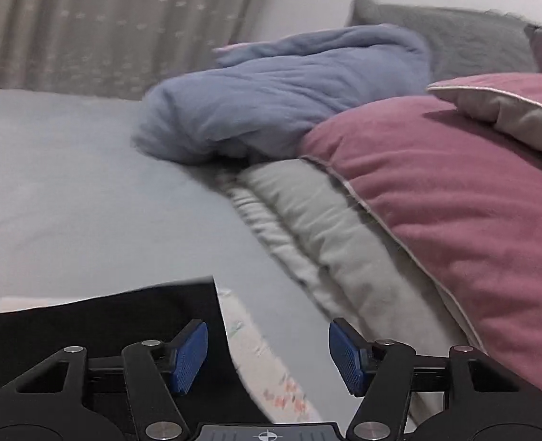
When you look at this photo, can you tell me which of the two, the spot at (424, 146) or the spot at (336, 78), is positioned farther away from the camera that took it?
spot at (336, 78)

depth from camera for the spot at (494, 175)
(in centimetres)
26.8

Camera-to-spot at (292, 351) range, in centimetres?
30.5

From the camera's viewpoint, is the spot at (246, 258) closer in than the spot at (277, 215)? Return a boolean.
true

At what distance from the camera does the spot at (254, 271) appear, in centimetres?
40.4

